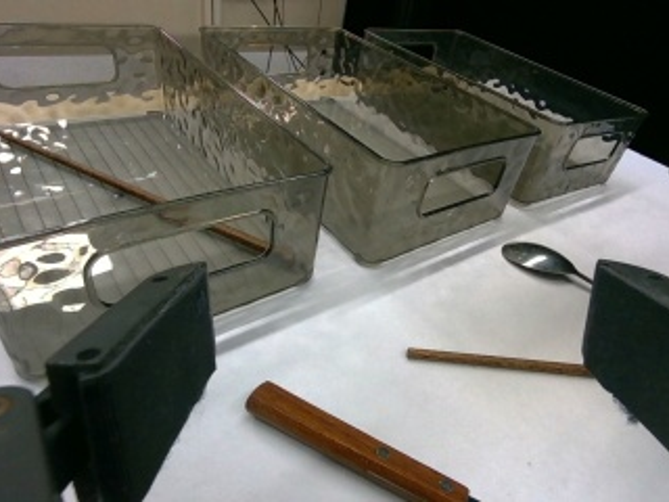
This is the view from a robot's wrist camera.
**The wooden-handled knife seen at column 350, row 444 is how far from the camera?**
185 mm

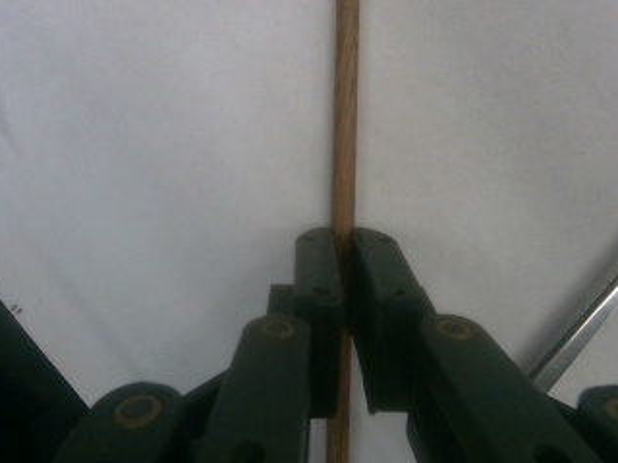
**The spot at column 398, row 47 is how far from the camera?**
103 mm

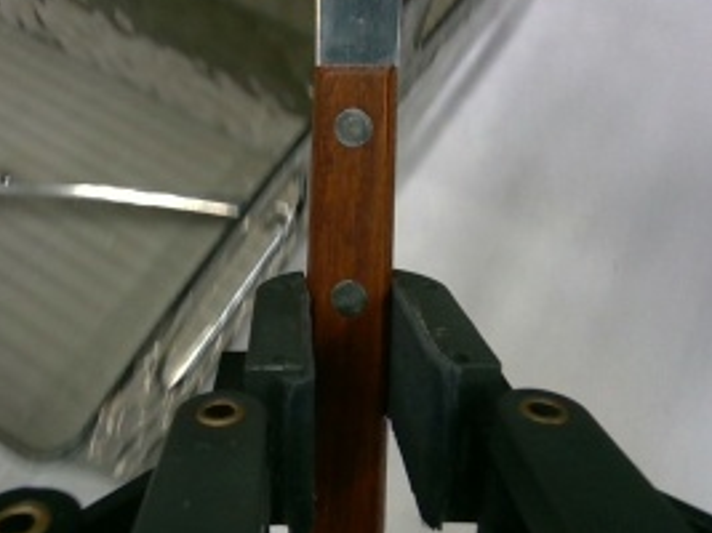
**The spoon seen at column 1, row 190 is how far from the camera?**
242 mm

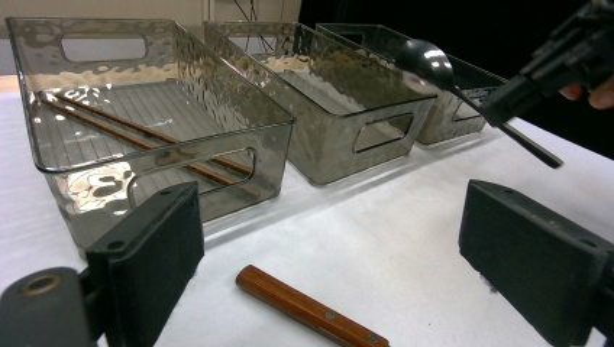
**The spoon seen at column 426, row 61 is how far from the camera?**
301 mm

